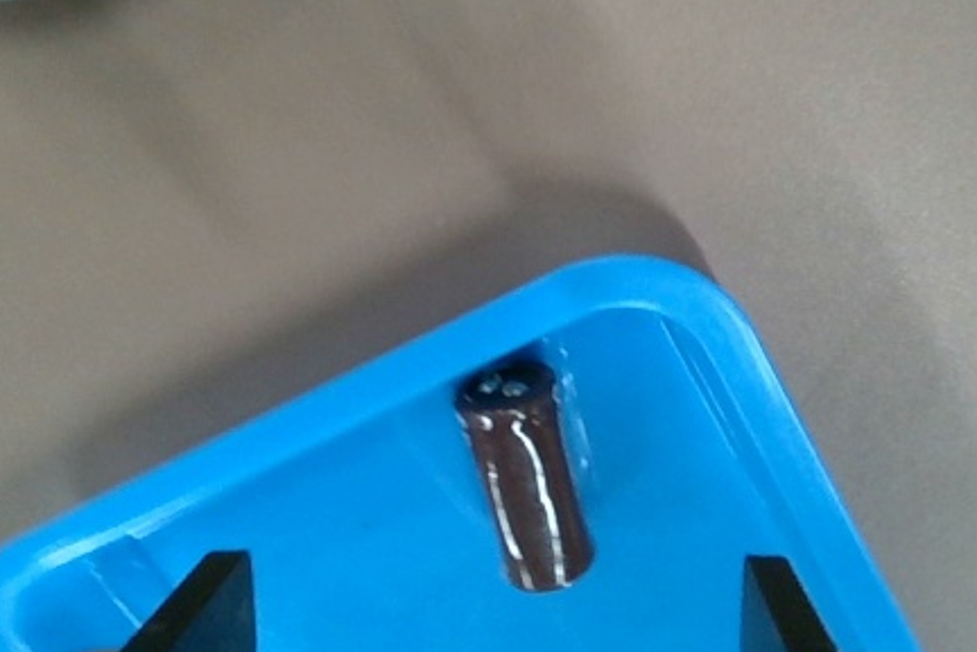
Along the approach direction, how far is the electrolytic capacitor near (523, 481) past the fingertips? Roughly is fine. 0.08 meters
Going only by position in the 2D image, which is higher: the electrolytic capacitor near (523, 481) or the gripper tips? the electrolytic capacitor near (523, 481)
